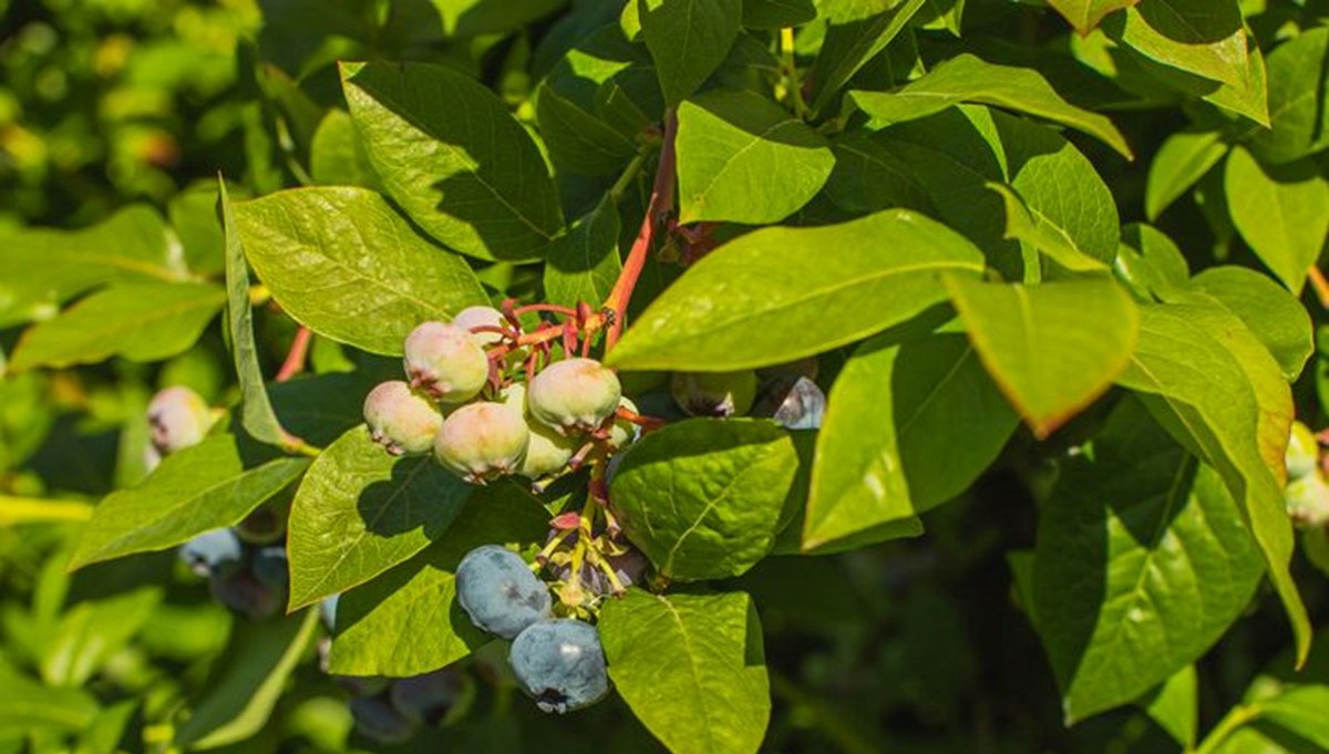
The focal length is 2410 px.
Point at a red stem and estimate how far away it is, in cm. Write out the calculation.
Location: (645, 233)
Endpoints: (607, 349), (677, 115)
Size in the image = sqrt((677 - 607)^2 + (349 - 115)^2) = 244 px
Physical size ≈ 3.9 cm
Distance from the camera = focal length * physical size / size in the image = 2410 * 3.9 / 244 = 38.5 cm
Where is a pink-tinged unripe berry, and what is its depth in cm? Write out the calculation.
Location: (573, 394)
Endpoints: (526, 402), (622, 388)
Size in the image = sqrt((622 - 526)^2 + (402 - 388)^2) = 97 px
Physical size ≈ 1.4 cm
Distance from the camera = focal length * physical size / size in the image = 2410 * 1.4 / 97 = 34.8 cm
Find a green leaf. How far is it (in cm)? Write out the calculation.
Location: (797, 292)
Endpoints: (606, 359), (970, 245)
Size in the image = sqrt((970 - 606)^2 + (359 - 245)^2) = 381 px
Physical size ≈ 5.0 cm
Distance from the camera = focal length * physical size / size in the image = 2410 * 5.0 / 381 = 31.6 cm
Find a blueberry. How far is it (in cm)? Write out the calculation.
Location: (559, 664)
Endpoints: (519, 634), (603, 698)
Size in the image = sqrt((603 - 519)^2 + (698 - 634)^2) = 106 px
Physical size ≈ 1.5 cm
Distance from the camera = focal length * physical size / size in the image = 2410 * 1.5 / 106 = 34.1 cm
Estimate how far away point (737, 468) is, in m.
0.351
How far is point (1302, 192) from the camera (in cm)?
44.7
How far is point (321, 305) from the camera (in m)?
0.387
